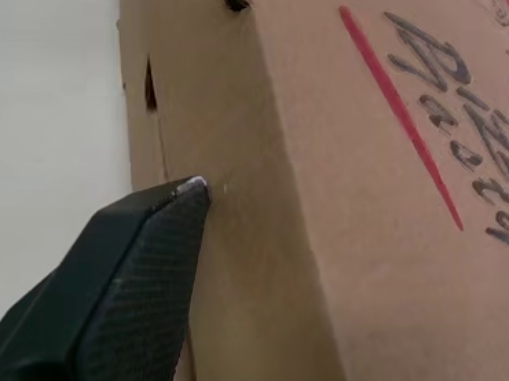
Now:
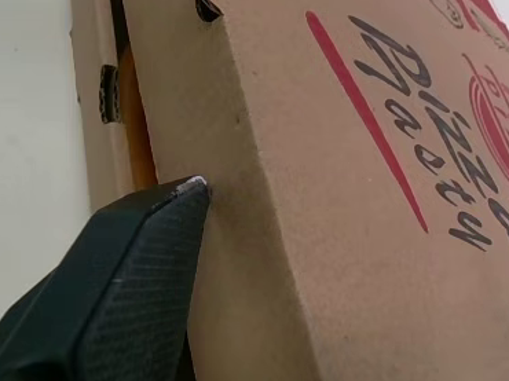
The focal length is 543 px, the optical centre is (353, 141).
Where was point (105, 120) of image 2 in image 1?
[150, 108]
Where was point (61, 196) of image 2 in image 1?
[107, 187]
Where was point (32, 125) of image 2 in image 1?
[80, 116]
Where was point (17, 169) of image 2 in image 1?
[64, 160]
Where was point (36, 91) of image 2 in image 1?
[84, 81]
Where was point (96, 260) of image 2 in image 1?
on the gripper
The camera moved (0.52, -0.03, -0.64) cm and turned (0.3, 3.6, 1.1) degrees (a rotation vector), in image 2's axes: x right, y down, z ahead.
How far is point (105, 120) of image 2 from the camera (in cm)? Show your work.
Match in image 1: (150, 108)
Lens distortion: small
Without the rotation = (150, 108) rotated by (-0.3, -3.6, -1.1) degrees = (110, 114)
Shift in y = 114 - 120 = -6 px, too small to triangulate
Depth: about 13.3 cm
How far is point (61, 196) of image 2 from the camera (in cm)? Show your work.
Match in image 1: (107, 187)
Lens distortion: small
Without the rotation = (107, 187) rotated by (-0.3, -3.6, -1.1) degrees = (65, 197)
Shift in x = 65 - 61 = 4 px, too small to triangulate
Depth: about 14.5 cm
